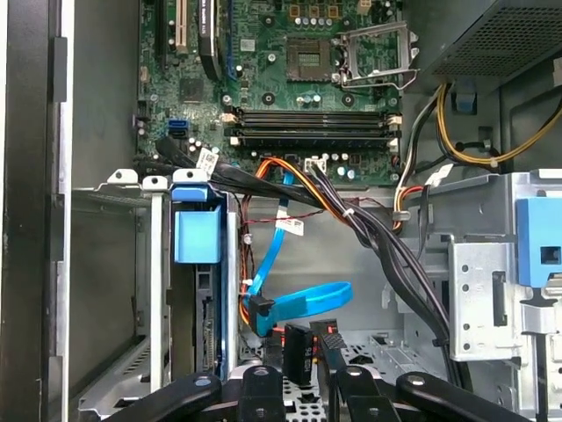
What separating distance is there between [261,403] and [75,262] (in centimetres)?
17.4

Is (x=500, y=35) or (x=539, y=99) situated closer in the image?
(x=500, y=35)

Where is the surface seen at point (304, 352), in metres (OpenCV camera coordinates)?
(0.011, 0.060, 0.154)

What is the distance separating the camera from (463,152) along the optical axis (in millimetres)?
342

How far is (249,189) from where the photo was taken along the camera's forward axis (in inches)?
10.35

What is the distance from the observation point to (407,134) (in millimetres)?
336

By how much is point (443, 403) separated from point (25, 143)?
0.637 ft

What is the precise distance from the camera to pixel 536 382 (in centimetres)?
18.2

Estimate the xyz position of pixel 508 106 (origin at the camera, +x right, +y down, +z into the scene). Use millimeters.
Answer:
(224, -105, 336)

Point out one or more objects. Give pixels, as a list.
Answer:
- black cable plug [306,338]

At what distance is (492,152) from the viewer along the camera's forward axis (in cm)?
34.0

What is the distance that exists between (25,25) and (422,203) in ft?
0.85

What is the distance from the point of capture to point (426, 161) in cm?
33.8

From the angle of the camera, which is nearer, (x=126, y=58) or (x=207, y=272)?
(x=207, y=272)

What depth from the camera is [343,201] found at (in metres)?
0.28

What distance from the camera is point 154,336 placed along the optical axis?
17.8 centimetres

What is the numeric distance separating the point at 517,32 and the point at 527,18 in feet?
0.06

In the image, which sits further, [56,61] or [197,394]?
[56,61]
